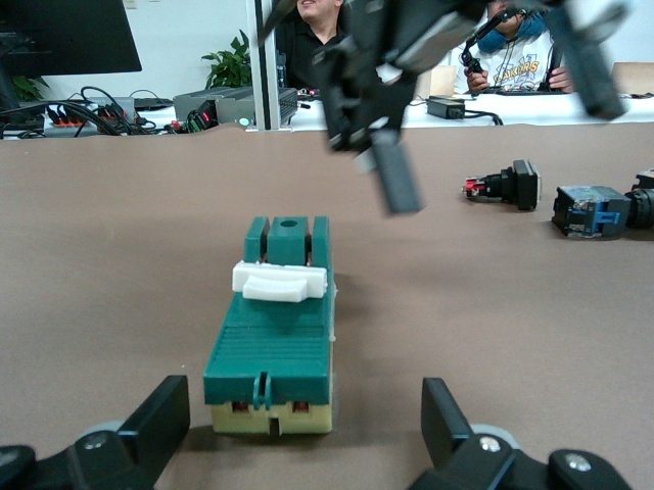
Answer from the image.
Operator: Q: distance between pixel (390, 96) and pixel (200, 130)?
1. 41 cm
2. 62 cm
Robot: 2
Operator: Range to pixel (390, 96)?
1. 11 cm
2. 40 cm
3. 21 cm
4. 6 cm
Robot: 3
Operator: Range to pixel (453, 83)?
1. 186 cm
2. 87 cm
3. 59 cm
4. 127 cm
Robot: 4
Operator: 70 cm: is pixel (452, 81) farther than that from the camera?
1. Yes
2. No
Robot: 1
Operator: How distant is pixel (238, 360) from pixel (607, 294)?
1. 40 cm
2. 21 cm
3. 75 cm
Robot: 2
Operator: Depth reading at pixel (607, 294)?
1. 34 cm
2. 15 cm
3. 23 cm
4. 52 cm
Robot: 3
Operator: How far away from the viewer does pixel (37, 301) sit?
1. 43 cm
2. 12 cm
3. 23 cm
Robot: 3
Operator: Need depth of pixel (200, 130) from the camera.
1. 74 cm
2. 40 cm
Robot: 1
